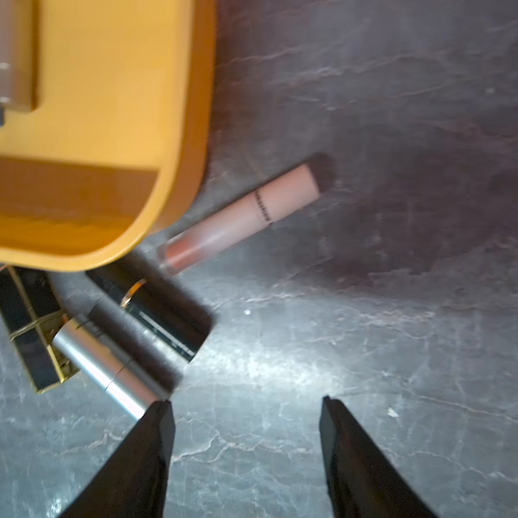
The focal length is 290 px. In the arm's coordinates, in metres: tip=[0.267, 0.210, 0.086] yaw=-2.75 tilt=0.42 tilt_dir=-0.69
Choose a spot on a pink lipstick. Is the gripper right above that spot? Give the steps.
Pink lipstick: pixel (243, 214)
Going straight down, the gripper lands at: (272, 333)
Offset right in the picture ≈ -0.014 m
Offset up in the picture ≈ 0.064 m
Picture right, in the arm's axes = (cos(yaw), sin(yaw)) = (cos(-2.75), sin(-2.75)) = (-0.924, -0.382)
Picture up, in the arm's axes = (-sin(yaw), cos(yaw)) = (0.382, -0.924)
Move = offset right × picture right + offset up × picture up = -0.014 × (-0.924, -0.382) + 0.064 × (0.382, -0.924) = (0.037, -0.054) m
New position = tip + move = (0.267, 0.210) + (0.037, -0.054) = (0.304, 0.156) m
Distance to move = √(0.037² + (-0.054)²) = 0.065 m
Lined up (within 0.02 m)? 0.065 ≥ 0.02, so no
